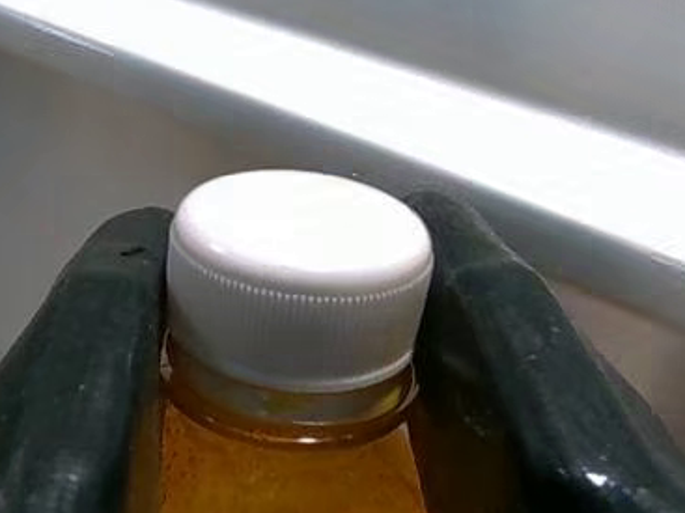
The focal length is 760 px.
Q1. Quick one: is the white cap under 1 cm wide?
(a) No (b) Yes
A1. a

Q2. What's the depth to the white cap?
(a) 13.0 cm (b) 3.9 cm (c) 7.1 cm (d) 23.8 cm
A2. c

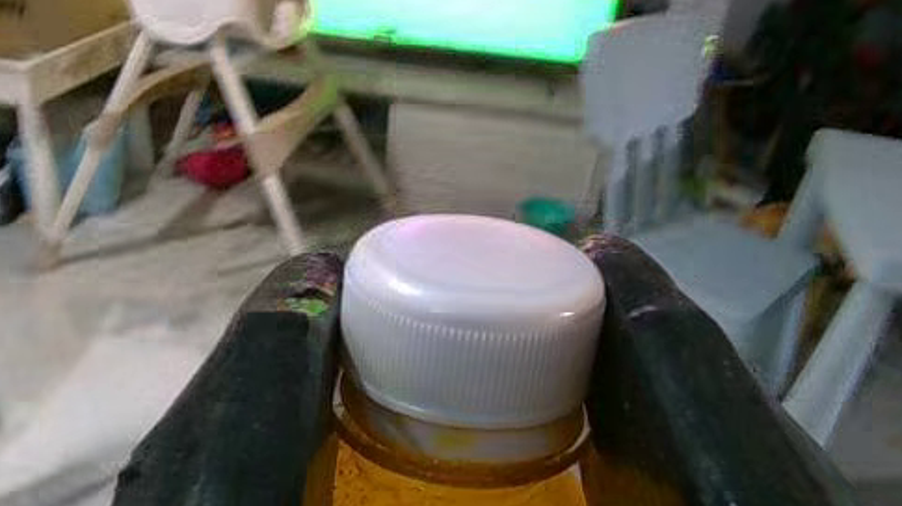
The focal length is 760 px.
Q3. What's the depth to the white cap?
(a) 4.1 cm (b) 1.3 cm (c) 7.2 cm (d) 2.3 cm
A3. c

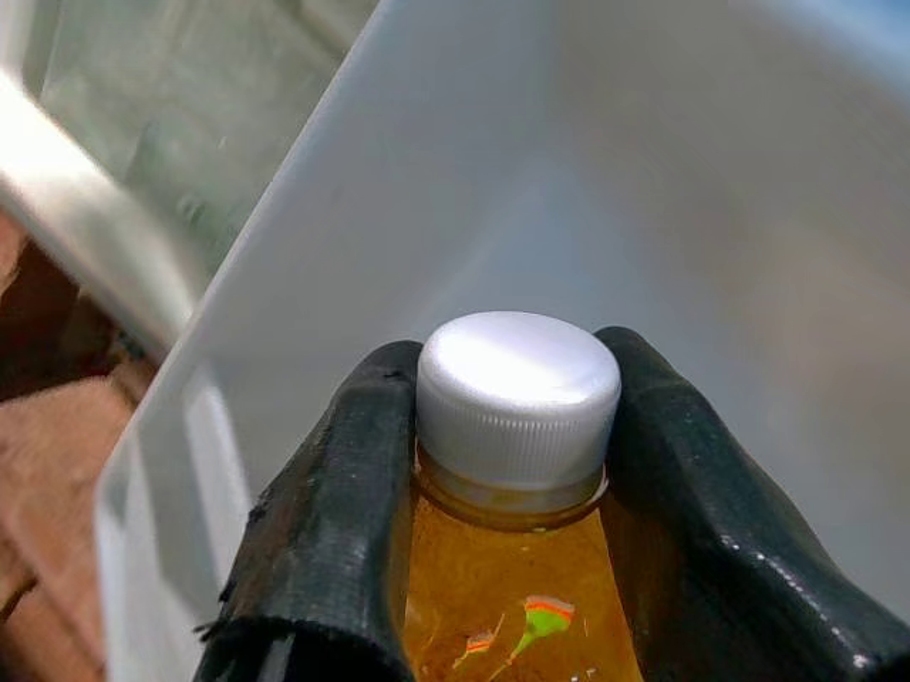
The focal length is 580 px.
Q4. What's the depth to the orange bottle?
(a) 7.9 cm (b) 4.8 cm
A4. a

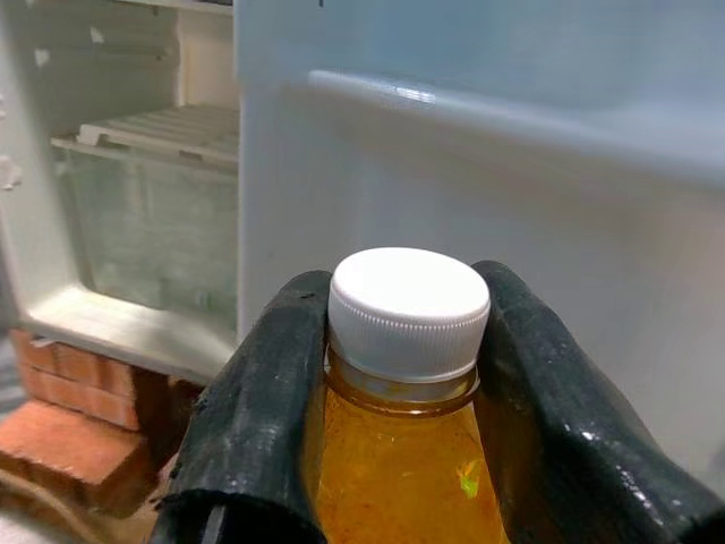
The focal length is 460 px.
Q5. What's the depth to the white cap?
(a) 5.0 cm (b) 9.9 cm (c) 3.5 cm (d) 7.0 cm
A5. d

